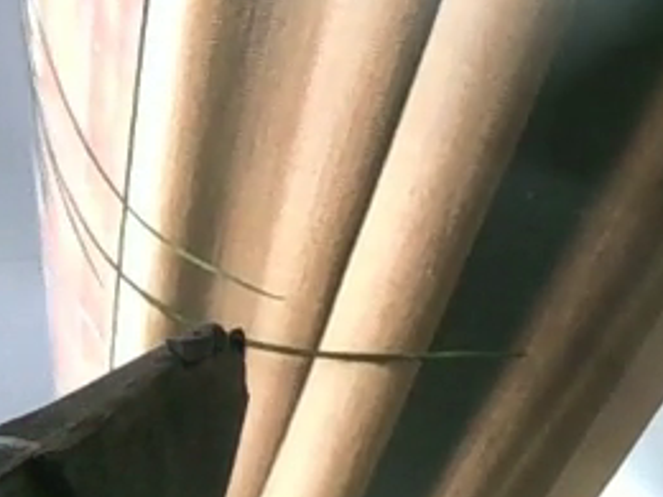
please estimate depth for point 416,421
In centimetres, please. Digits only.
21.5
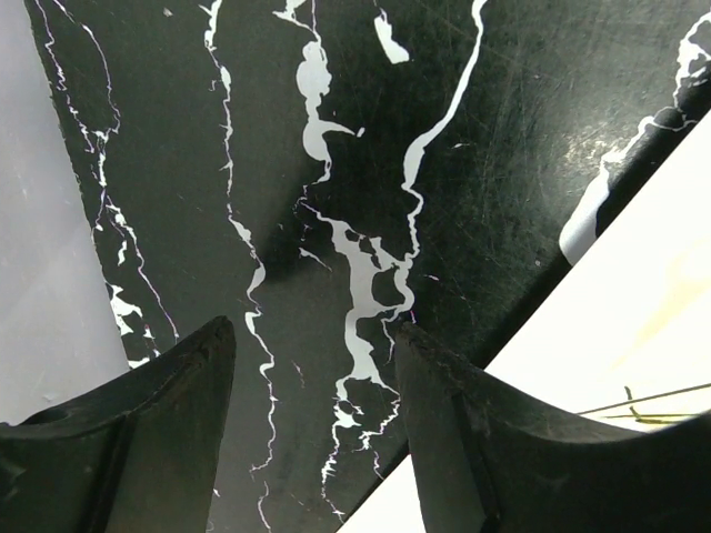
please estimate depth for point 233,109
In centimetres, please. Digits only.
12.3
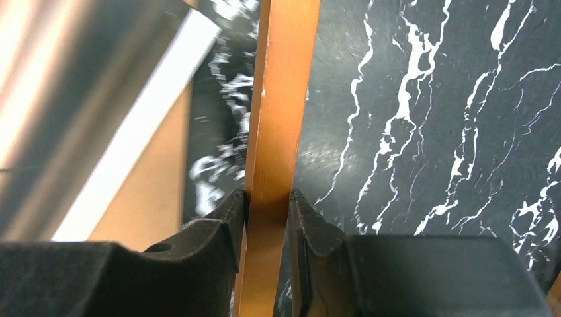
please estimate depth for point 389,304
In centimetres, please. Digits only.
2.9
